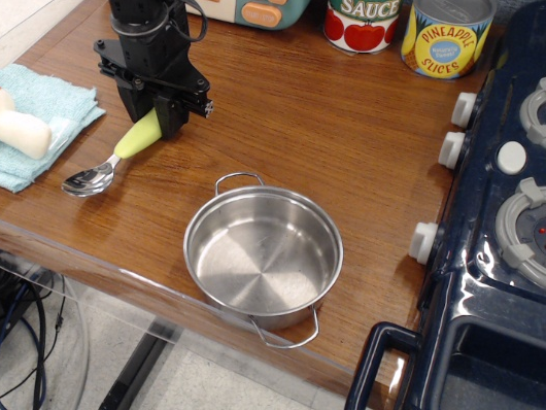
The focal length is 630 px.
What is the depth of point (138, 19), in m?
0.41
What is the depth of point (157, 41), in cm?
42.7
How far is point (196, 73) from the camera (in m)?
0.45
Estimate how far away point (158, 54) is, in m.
0.43
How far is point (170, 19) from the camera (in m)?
0.43
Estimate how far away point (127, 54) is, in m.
0.44
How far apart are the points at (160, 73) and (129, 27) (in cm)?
4.6
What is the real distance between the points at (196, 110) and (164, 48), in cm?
5.1
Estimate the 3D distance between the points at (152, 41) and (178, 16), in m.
0.03
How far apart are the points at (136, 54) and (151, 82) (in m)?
0.04
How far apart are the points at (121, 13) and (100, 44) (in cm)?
6.9
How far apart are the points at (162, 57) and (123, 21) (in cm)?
4.0
